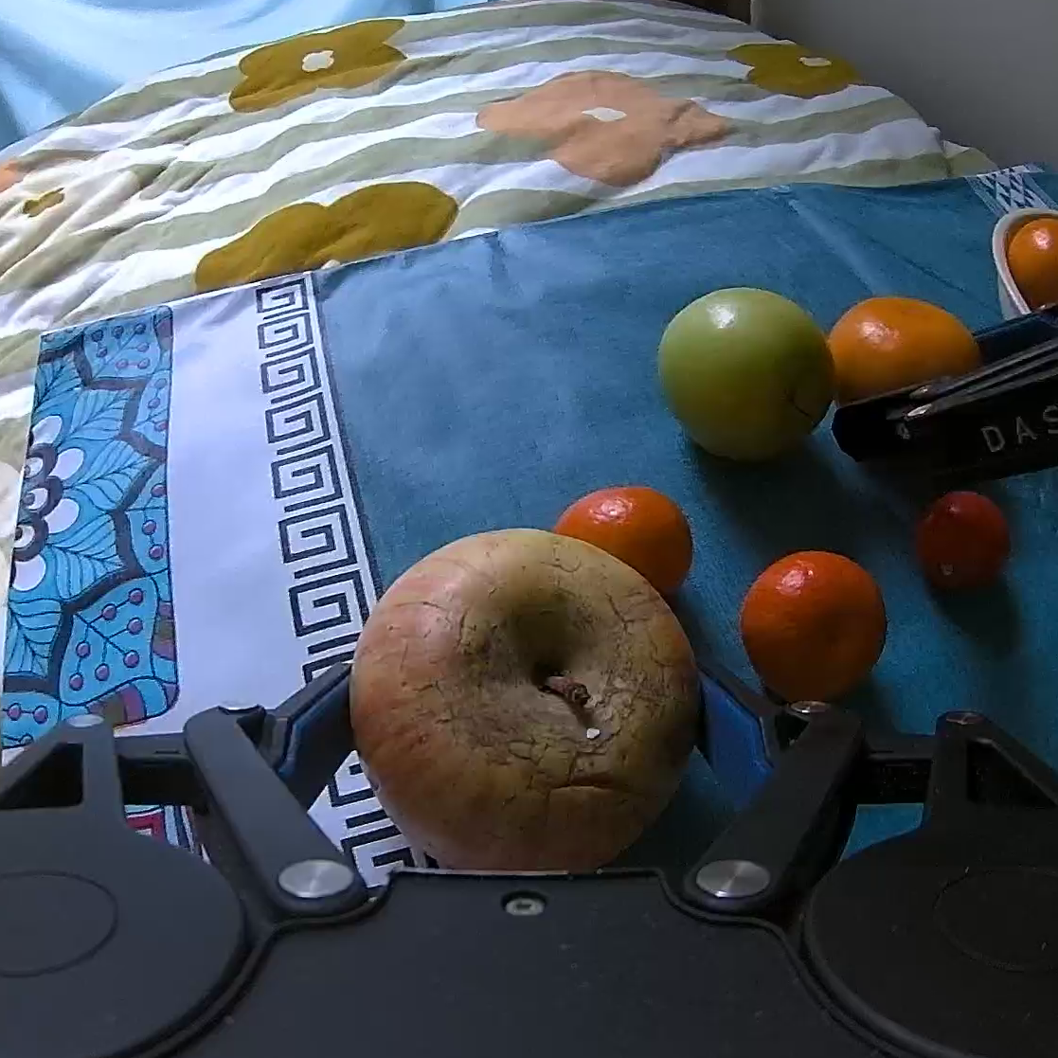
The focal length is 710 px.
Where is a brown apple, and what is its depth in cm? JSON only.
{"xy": [524, 681], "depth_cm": 11.9}
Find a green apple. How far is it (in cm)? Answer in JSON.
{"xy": [744, 361], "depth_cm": 19.0}
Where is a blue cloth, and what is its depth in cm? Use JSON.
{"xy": [492, 365], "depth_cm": 24.8}
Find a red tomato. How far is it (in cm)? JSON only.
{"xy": [960, 536], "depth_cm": 18.0}
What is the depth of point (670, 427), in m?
0.231
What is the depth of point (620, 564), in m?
0.135
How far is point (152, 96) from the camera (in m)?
0.836
